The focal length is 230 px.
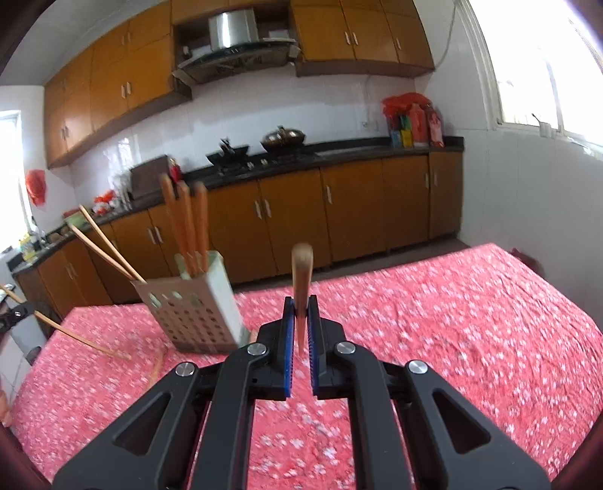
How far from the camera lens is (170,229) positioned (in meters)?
1.31

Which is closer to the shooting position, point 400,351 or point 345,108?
point 400,351

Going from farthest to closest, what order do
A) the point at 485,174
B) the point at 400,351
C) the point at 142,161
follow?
1. the point at 142,161
2. the point at 485,174
3. the point at 400,351

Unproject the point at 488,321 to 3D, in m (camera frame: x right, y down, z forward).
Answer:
(0.285, 0.116, 0.254)

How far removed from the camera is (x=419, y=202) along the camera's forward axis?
1.46m

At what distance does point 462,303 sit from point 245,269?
4.421ft

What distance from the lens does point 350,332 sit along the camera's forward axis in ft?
1.02

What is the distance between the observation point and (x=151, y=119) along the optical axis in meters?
1.45

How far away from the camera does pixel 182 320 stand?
0.28 metres

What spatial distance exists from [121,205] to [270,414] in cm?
212.0

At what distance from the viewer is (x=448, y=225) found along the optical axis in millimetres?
1565

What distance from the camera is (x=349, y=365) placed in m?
0.07

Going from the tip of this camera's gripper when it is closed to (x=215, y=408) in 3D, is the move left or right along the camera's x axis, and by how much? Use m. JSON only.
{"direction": "left", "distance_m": 0.024}

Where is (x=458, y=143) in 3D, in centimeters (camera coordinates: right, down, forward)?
(118.5, -76.7, 133.0)

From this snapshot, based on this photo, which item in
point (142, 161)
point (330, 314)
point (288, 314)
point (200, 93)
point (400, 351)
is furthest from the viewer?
point (142, 161)

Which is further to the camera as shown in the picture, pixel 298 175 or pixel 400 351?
pixel 298 175

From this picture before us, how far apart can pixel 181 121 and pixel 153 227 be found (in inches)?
36.30

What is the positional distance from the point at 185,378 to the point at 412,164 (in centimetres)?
159.7

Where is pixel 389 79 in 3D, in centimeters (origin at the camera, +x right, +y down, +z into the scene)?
(77.9, -145.8, 156.2)

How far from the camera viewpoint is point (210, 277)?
0.807 feet

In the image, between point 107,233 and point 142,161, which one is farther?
point 142,161

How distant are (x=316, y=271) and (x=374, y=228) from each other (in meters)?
0.49

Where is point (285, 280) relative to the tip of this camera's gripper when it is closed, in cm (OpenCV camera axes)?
(-10.6, 19.9, 143.0)

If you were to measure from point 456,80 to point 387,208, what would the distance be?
3.864 feet

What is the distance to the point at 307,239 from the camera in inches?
57.82

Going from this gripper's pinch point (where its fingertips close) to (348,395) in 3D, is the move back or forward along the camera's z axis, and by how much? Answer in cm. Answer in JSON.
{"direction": "back", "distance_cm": 6.5}

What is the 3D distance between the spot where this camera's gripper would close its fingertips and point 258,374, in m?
0.06
